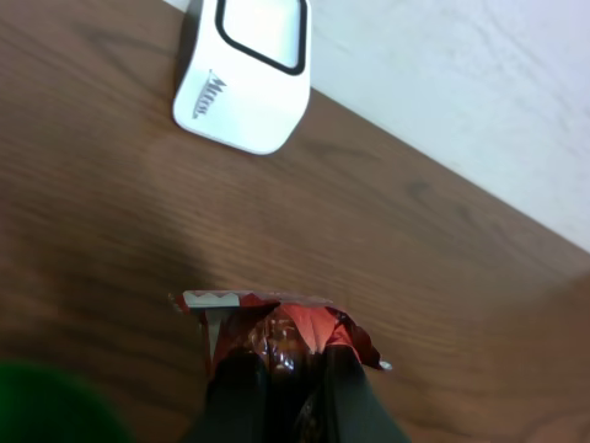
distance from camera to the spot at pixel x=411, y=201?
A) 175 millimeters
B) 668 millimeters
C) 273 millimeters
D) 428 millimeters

D)

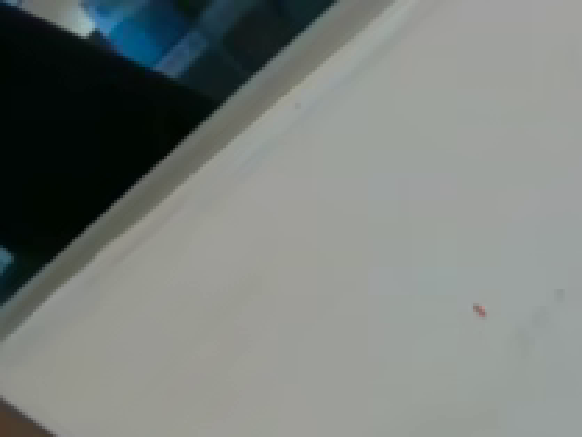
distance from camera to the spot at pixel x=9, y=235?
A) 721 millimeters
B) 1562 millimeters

A)

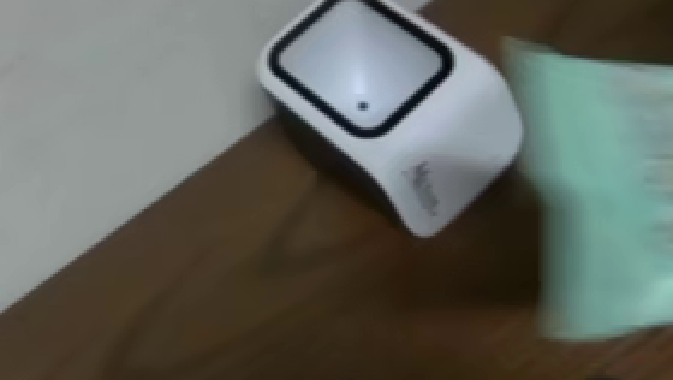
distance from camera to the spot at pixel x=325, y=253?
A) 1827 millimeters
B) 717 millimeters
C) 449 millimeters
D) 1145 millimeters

C)

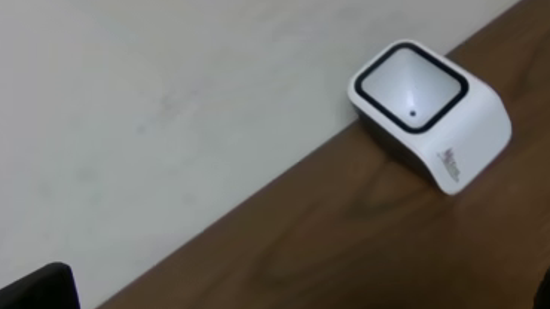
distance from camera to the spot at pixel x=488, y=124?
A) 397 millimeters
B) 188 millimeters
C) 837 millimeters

A)

